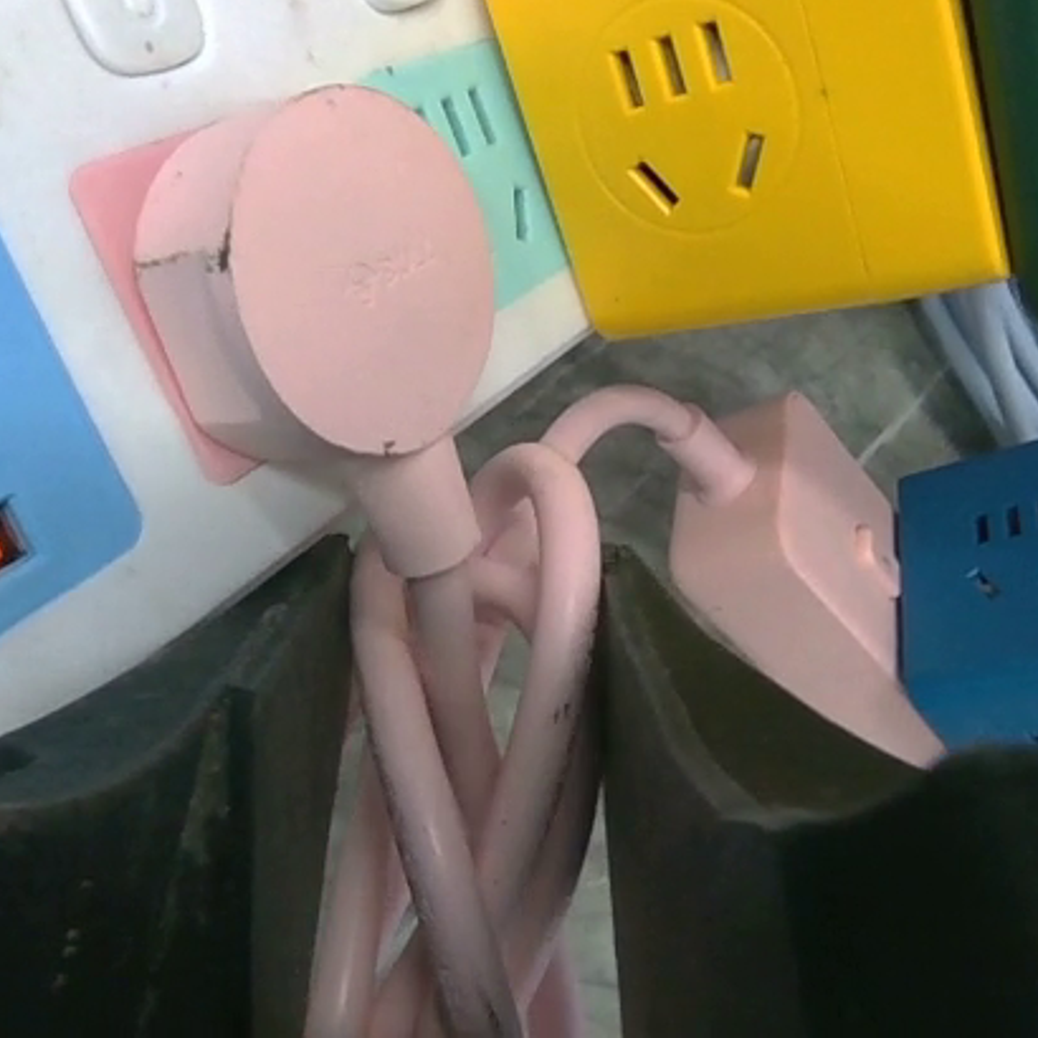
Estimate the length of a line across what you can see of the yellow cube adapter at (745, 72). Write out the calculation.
True size ≈ 5.9 cm
Edge pixels: (522, 105), (968, 41)
Size in pixels = √((968 − 522)² + (105 − 41)²) = 451 px
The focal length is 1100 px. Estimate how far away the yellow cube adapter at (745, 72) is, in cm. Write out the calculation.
Distance = focal length × true size ÷ size in pixels = 1100 × 5.9 ÷ 451 = 14.4 cm
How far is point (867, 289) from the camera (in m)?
0.14
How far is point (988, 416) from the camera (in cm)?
33.8
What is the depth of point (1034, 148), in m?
0.12
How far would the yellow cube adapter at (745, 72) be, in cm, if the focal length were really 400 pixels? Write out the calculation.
Distance = focal length × true size ÷ size in pixels = 400 × 5.9 ÷ 451 = 5.2 cm
